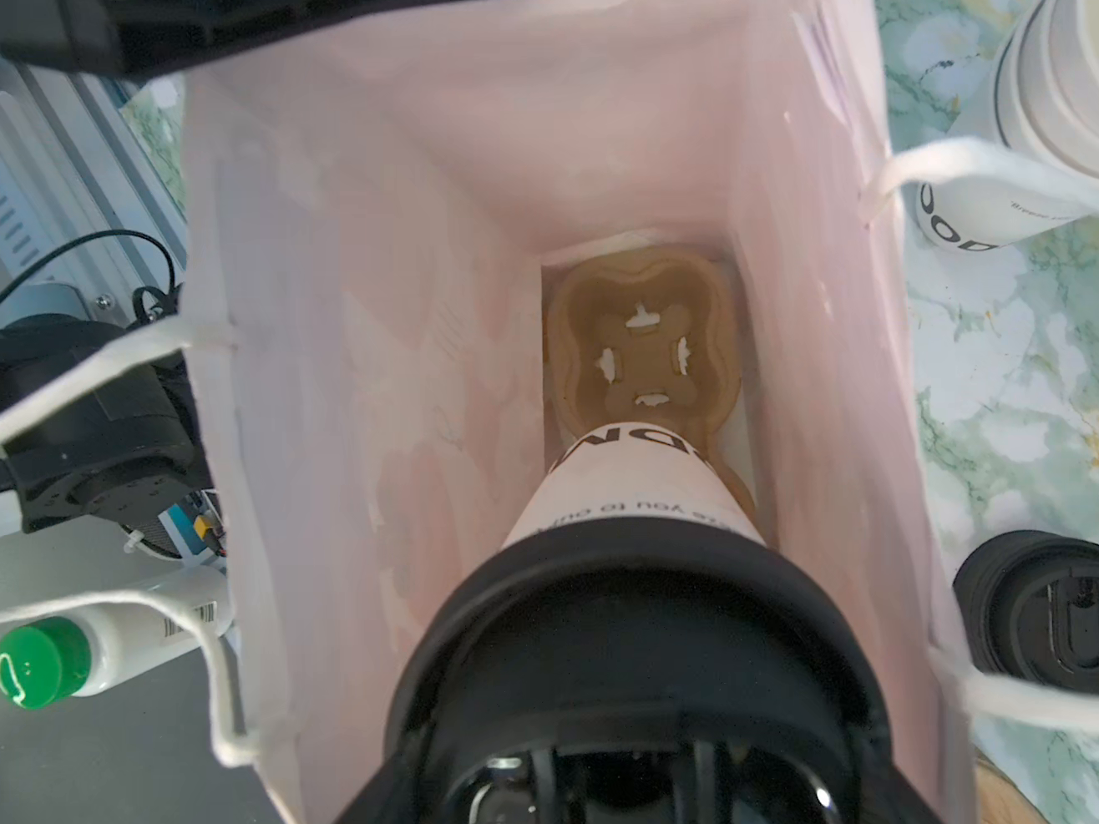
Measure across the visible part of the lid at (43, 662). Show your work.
Actual size ≈ 3.9 cm
Edge pixels: (30, 623), (55, 699)
Size in pixels = sqrt((55 - 30)^2 + (699 - 623)^2) = 80 px
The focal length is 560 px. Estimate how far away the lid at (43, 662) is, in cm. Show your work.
Distance from the camera = focal length * actual size / size in pixels = 560 * 3.9 / 80 = 27.3 cm
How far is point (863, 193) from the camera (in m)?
0.096
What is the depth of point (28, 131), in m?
0.397
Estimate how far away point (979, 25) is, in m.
0.332
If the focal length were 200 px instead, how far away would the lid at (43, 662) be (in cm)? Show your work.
Distance from the camera = focal length * actual size / size in pixels = 200 * 3.9 / 80 = 9.8 cm
